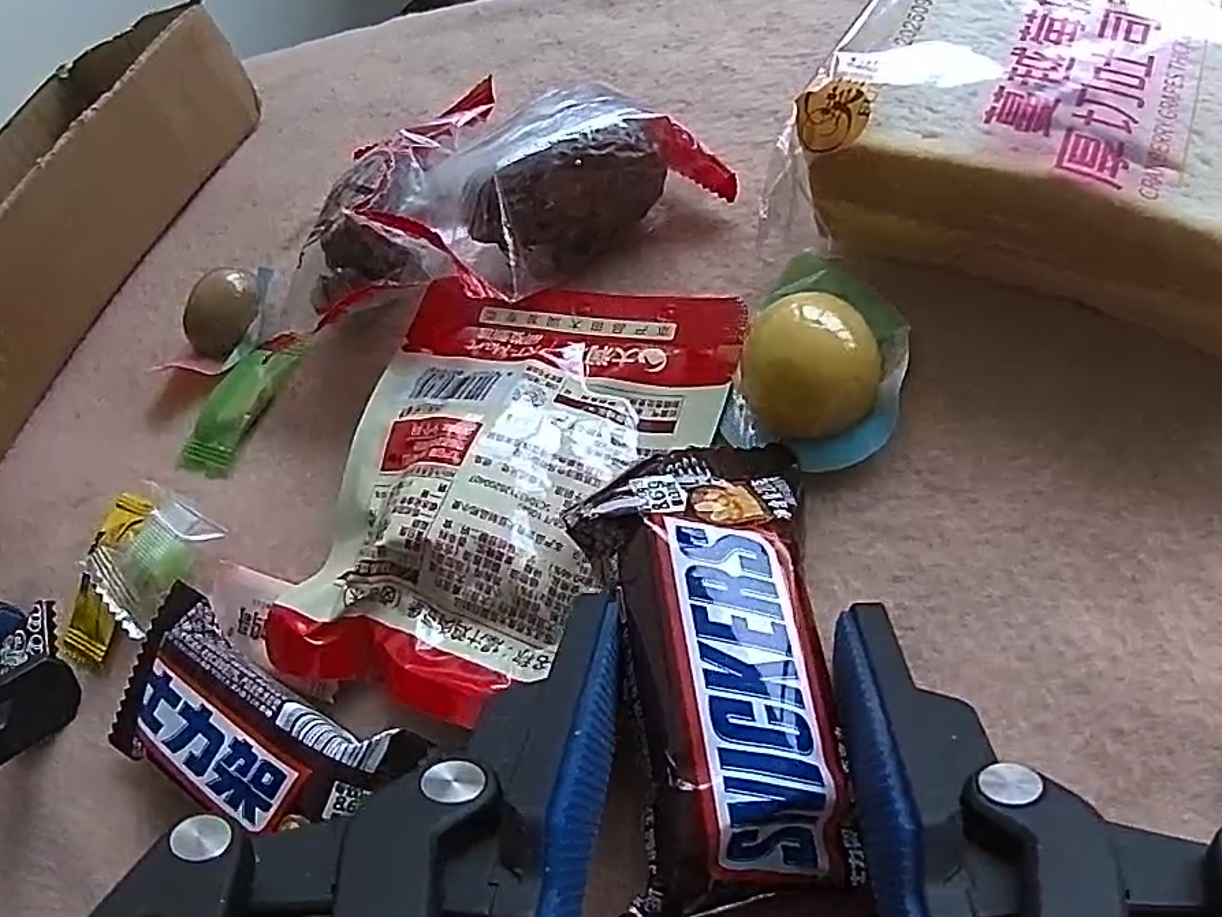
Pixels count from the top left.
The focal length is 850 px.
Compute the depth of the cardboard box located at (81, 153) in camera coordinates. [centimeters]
approx. 22.7 centimeters

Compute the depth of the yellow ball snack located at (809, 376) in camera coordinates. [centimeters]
approx. 14.2 centimeters

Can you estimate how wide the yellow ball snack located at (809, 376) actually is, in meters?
approx. 0.024 meters

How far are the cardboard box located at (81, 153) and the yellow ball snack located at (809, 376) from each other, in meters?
approx. 0.271 meters

